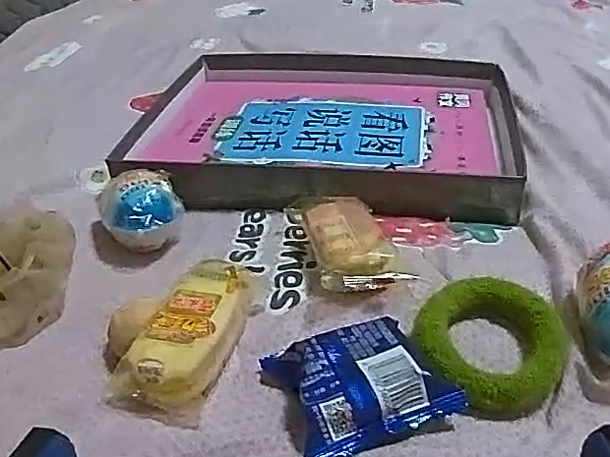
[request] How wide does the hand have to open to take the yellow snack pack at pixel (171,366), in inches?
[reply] Close to 1.7 in.
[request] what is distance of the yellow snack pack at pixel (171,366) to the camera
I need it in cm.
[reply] The camera is 26.1 cm from the yellow snack pack at pixel (171,366).
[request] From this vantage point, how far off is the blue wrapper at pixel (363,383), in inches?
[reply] I'd estimate 9.8 in.
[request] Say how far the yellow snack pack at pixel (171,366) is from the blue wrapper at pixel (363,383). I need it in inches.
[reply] About 3.4 in apart.
